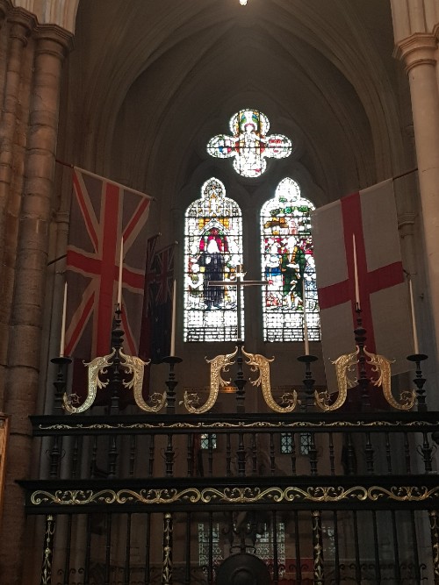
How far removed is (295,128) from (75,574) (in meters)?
10.1

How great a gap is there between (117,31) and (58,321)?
5348 mm

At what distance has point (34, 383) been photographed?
23.5ft

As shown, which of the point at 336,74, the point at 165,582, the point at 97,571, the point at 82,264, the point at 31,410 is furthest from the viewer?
the point at 336,74

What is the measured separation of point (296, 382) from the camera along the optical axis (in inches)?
589

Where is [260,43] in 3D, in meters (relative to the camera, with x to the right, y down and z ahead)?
(0.81, -4.93, 16.38)

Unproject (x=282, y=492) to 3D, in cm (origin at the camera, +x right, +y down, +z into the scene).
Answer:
(47, 149, 615)

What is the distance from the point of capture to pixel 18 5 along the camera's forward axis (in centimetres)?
863

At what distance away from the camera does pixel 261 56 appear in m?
16.8

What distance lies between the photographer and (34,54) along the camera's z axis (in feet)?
28.4

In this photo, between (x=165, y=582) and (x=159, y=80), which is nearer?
(x=165, y=582)

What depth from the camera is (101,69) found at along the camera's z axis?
14.4 m

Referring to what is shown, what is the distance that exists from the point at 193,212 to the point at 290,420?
10753 millimetres

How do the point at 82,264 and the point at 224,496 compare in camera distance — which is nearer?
the point at 224,496

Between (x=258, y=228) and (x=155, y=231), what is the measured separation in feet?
6.99

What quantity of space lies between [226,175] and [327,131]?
2220mm

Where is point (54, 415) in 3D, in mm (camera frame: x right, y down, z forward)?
(-1268, 946, 6375)

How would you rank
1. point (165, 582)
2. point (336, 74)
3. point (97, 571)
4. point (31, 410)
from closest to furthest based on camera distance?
point (165, 582) < point (31, 410) < point (97, 571) < point (336, 74)

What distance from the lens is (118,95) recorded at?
1475 cm

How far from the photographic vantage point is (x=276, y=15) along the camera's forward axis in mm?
15430

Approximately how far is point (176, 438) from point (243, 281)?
7425mm

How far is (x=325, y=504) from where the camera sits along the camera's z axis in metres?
6.07

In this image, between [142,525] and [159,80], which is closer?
[142,525]
